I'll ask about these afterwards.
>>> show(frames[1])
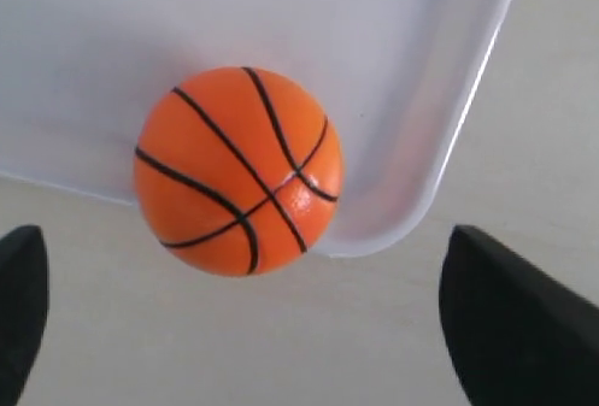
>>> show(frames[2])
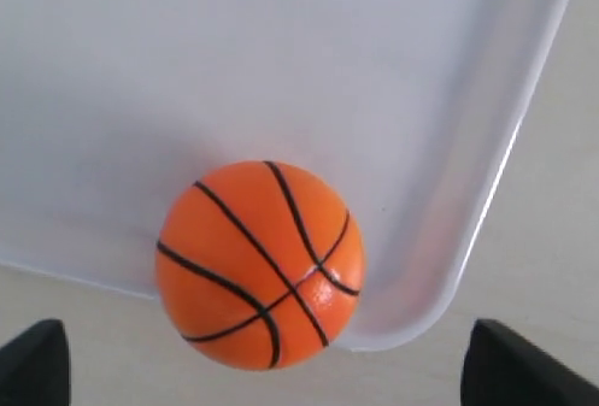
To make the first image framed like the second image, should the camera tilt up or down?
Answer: up
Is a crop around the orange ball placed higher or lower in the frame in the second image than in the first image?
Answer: lower
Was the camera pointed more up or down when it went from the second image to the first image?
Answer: down
